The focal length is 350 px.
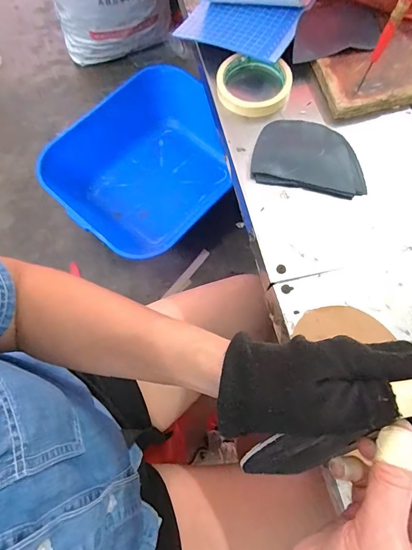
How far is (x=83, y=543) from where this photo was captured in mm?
213

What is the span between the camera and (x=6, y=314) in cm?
26.1

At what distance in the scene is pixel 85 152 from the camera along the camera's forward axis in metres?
1.19

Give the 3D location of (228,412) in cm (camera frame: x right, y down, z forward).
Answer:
(1.3, 8.1, 20.3)

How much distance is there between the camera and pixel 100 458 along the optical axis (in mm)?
278

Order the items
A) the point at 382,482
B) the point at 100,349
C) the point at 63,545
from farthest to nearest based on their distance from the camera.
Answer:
the point at 100,349 > the point at 63,545 > the point at 382,482

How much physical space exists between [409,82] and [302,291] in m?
0.30

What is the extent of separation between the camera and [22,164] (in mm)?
1287

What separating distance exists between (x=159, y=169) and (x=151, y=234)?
24.9 cm

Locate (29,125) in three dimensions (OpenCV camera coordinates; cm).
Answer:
(-65.2, -55.3, 133.8)

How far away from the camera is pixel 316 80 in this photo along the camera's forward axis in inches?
17.58

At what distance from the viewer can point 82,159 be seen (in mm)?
1184

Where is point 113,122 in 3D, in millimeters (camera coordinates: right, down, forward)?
(-310, -515, 1207)

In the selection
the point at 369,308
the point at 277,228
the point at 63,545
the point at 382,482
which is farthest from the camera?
the point at 277,228

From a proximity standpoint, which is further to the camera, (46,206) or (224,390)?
(46,206)

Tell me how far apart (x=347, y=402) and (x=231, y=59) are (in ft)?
1.44

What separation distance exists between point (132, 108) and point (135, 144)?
113 millimetres

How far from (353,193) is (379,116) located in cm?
12.6

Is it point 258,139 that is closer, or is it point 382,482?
point 382,482

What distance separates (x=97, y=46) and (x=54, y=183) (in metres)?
0.65

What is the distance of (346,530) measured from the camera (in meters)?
0.17

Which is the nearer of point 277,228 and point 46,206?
point 277,228

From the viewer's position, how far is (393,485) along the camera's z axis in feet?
0.53
